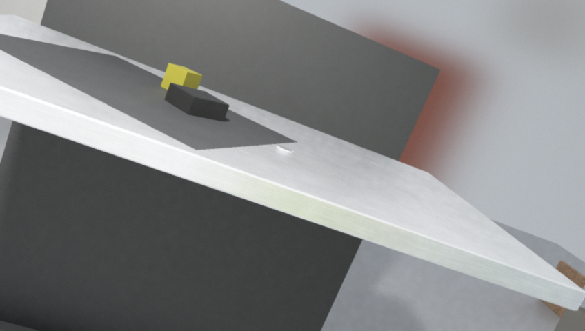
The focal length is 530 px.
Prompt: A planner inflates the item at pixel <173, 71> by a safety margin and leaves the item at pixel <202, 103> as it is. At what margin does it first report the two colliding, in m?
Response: 0.052

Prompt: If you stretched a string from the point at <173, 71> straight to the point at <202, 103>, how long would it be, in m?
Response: 0.145

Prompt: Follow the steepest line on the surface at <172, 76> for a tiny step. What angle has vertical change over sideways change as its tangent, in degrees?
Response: 90

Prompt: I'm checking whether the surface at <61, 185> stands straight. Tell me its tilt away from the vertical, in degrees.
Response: 0

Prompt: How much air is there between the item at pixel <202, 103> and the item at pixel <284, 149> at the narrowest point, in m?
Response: 0.091

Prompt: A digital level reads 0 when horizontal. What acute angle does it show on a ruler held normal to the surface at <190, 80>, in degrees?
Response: 0

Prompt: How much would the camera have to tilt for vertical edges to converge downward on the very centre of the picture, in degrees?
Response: 78

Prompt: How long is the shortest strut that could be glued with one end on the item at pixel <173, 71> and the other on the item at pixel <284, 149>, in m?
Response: 0.199

